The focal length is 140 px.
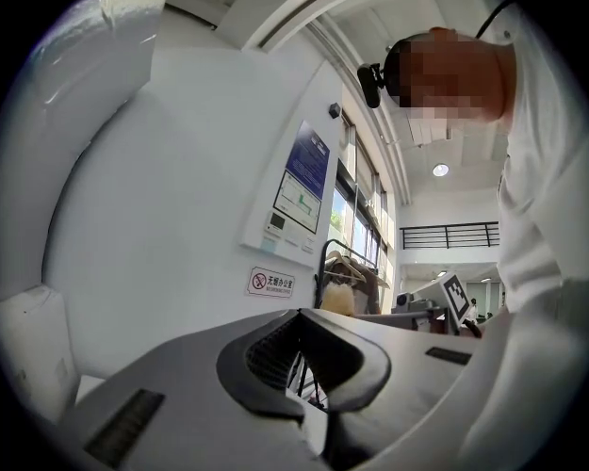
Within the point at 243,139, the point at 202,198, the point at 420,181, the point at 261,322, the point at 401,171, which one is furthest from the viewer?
the point at 420,181

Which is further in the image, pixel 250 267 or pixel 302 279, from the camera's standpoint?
pixel 302 279

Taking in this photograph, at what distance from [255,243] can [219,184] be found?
249 mm

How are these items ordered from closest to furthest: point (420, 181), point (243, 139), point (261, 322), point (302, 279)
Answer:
point (261, 322) → point (243, 139) → point (302, 279) → point (420, 181)

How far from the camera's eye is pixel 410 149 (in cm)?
314.9

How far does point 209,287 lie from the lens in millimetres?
411

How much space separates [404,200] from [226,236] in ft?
19.47

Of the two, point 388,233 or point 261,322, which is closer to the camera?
point 261,322

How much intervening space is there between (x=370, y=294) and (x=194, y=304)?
90.1cm

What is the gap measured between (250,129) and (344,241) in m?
1.58

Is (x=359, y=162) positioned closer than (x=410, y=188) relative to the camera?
Yes

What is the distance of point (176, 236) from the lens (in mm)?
350

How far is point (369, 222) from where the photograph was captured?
7.993 feet

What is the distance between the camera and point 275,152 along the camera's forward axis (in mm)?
607

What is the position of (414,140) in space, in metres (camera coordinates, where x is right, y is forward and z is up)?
(3.315, 2.794, 2.670)

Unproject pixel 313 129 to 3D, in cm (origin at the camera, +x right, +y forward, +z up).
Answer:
(12.5, 83.1, 72.3)

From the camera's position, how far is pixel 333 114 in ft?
3.45

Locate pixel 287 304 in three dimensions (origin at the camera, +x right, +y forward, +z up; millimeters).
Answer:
(-33, 639, -333)

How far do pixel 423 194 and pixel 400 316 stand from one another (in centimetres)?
618.2

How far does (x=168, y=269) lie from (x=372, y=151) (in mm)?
4170

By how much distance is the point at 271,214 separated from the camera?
1.851 ft

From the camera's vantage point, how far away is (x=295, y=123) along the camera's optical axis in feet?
2.34

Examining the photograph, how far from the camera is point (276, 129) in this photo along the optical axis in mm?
638
